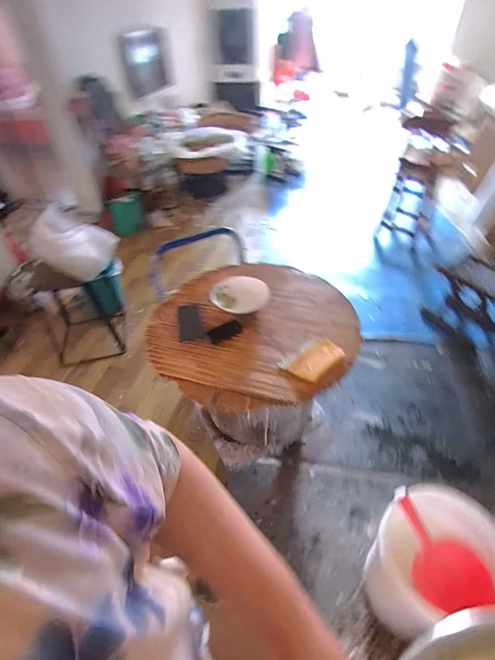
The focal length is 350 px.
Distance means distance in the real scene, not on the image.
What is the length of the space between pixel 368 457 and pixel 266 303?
2.567ft

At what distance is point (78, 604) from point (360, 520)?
51.42 inches

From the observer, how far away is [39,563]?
0.166 m

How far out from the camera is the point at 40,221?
170.6 cm

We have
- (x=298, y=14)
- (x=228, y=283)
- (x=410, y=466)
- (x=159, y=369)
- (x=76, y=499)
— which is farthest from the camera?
(x=298, y=14)

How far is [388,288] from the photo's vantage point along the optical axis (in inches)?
85.96

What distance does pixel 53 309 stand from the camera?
7.864 feet

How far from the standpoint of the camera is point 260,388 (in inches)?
36.87

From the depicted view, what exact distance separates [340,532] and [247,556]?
1.073 m

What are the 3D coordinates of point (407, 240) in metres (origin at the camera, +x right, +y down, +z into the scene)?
(1.008, -0.564, 2.226)

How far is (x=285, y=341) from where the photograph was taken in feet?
3.433

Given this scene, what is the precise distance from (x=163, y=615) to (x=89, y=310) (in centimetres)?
248.2

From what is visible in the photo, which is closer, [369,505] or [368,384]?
[369,505]

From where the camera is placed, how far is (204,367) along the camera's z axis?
100.8 cm

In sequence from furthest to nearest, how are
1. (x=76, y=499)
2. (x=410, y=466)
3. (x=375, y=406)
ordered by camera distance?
(x=375, y=406), (x=410, y=466), (x=76, y=499)

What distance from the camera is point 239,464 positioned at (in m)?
1.321

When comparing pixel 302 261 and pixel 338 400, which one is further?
pixel 302 261

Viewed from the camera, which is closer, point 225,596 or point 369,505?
point 225,596

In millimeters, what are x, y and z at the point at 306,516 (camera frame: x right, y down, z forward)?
(218, 686, 1294)

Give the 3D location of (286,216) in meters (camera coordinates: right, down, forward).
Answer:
(0.293, -0.853, 2.639)

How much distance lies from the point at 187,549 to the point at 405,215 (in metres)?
2.390

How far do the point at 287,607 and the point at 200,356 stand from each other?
754 mm

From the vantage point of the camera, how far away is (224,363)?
1.010 metres
